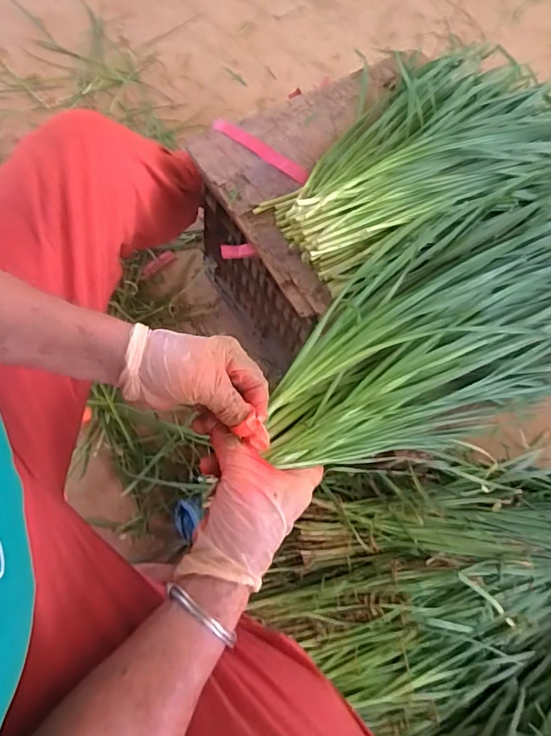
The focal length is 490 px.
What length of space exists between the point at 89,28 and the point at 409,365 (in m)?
1.135

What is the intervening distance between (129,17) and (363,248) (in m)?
1.005

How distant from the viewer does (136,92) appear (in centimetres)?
99.2

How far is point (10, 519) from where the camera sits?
28.9cm

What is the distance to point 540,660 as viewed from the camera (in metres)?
0.708

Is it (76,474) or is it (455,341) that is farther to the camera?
(76,474)

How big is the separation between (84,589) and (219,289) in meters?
0.571

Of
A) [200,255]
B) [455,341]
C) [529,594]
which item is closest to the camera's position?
[455,341]

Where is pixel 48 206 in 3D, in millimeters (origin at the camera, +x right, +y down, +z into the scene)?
(-238, -171, 474)

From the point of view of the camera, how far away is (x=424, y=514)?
67.8cm

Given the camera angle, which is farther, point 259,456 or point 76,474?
point 76,474

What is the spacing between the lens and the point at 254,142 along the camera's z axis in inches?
24.58

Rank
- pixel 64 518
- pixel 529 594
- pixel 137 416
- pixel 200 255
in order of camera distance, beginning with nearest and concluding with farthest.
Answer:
pixel 64 518, pixel 529 594, pixel 137 416, pixel 200 255

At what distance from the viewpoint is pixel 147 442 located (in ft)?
2.545

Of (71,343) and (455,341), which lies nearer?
(71,343)

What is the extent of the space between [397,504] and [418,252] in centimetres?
32.7

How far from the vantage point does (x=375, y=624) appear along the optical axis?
63.0cm

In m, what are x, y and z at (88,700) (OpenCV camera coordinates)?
(-0.117, 0.200, 0.322)

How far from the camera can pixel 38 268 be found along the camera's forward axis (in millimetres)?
484

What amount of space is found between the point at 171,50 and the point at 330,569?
3.631 feet

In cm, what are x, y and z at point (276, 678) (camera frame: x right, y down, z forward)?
(-0.3, 21.3, 38.2)

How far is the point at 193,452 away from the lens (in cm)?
77.4

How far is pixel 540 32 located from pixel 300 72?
0.605 metres
